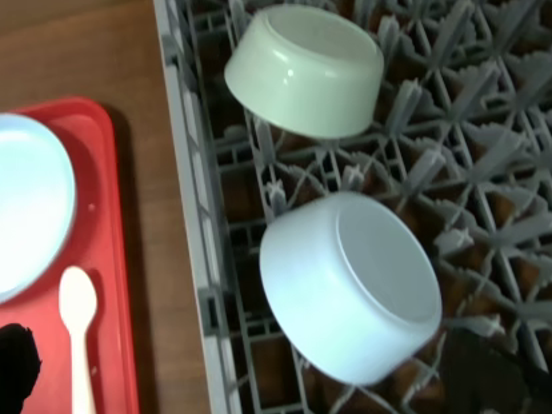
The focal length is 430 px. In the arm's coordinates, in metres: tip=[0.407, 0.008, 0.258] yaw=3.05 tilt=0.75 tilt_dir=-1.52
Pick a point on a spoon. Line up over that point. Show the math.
Spoon: at (78, 298)
Spot straight below the gripper: (280, 335)
Offset right in the picture: about -0.172 m
Offset up in the picture: about 0.028 m
Picture right, in the arm's axes = (cos(yaw), sin(yaw)) = (cos(3.05), sin(3.05)) = (-0.996, 0.091)
Picture up, in the arm's axes = (-sin(yaw), cos(yaw)) = (-0.091, -0.996)
Move = offset right * picture right + offset up * picture up = -0.172 * (-0.996, 0.091) + 0.028 * (-0.091, -0.996) = (0.169, -0.044) m
New position = tip + move = (0.407, 0.008) + (0.169, -0.044) = (0.576, -0.036) m
Distance to move = sqrt(0.169^2 + (-0.044)^2) = 0.175 m
Lined up before the move (within 0.02 m)? 0.175 >= 0.02, so no
